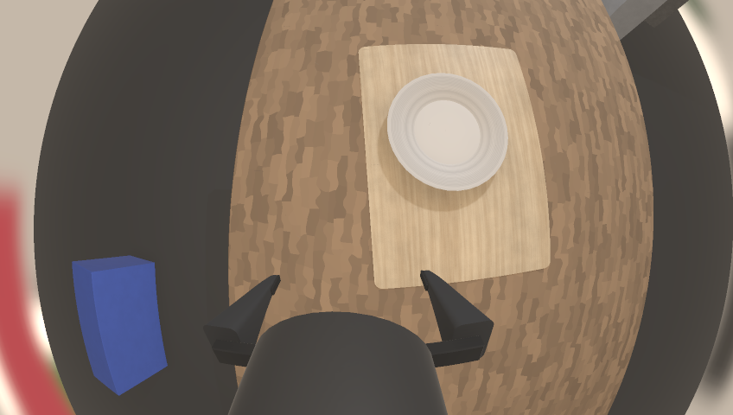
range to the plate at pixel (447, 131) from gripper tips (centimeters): 23
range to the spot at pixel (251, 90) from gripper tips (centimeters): 31
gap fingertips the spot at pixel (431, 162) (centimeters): 20
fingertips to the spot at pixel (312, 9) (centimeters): 40
